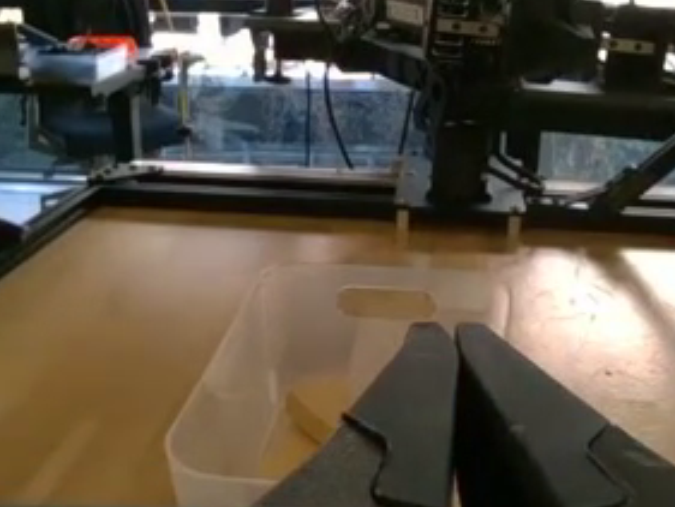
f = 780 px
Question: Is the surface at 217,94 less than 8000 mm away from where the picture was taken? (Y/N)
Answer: Y

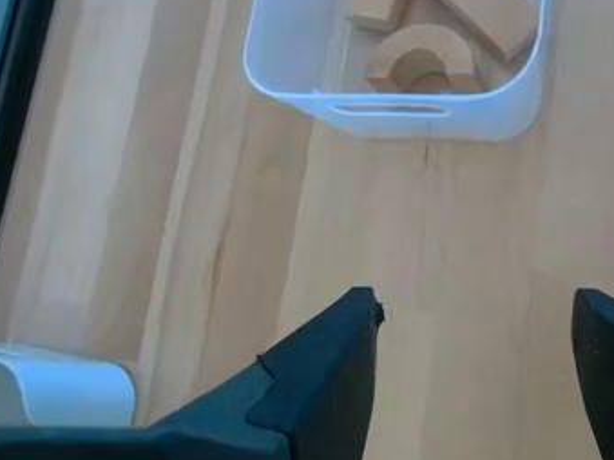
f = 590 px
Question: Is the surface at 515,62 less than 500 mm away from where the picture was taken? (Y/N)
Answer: Y

